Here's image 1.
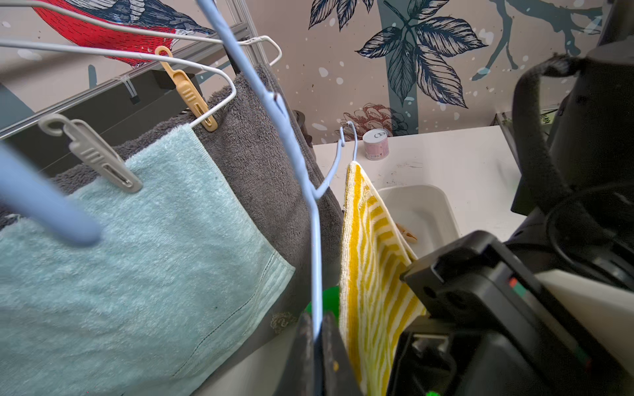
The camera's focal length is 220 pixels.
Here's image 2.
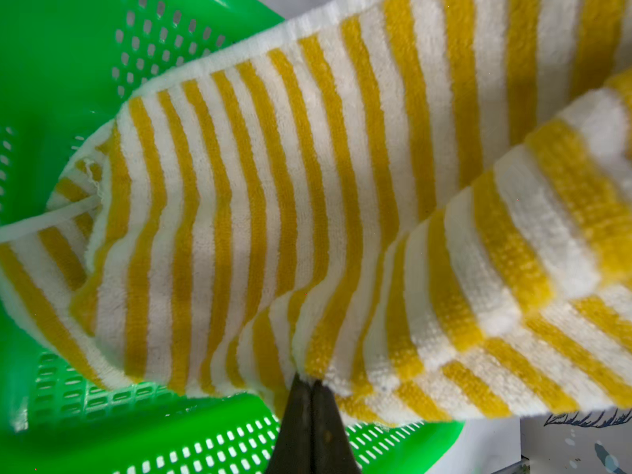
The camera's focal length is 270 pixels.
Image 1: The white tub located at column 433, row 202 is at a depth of 487 millimetres.
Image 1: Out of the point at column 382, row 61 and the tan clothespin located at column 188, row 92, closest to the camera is the tan clothespin located at column 188, row 92.
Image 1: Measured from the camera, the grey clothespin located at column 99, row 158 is 152 millimetres away.
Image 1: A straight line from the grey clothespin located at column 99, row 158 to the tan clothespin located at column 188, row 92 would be 88 millimetres long.
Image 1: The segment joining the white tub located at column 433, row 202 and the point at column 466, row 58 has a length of 408 millimetres.
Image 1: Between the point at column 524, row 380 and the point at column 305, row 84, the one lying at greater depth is the point at column 305, row 84.
